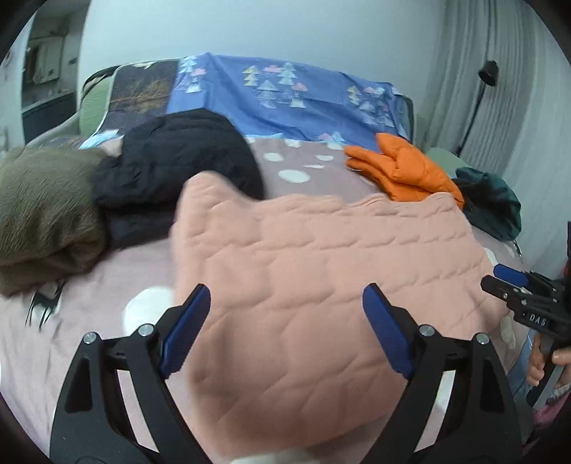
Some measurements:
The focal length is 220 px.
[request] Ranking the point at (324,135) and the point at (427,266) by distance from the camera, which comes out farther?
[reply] The point at (324,135).
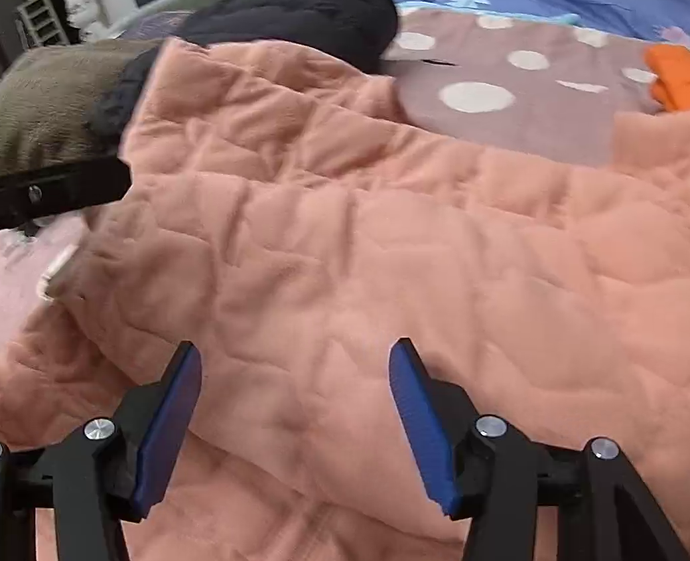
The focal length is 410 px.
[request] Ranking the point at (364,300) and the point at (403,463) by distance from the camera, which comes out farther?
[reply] The point at (364,300).
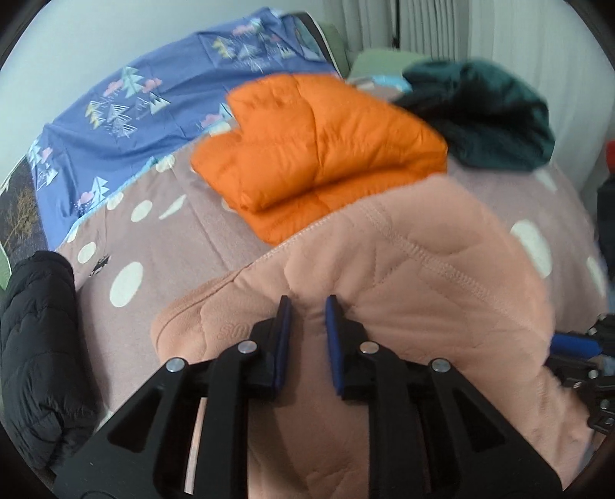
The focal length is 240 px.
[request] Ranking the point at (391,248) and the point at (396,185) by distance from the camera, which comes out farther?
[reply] The point at (396,185).
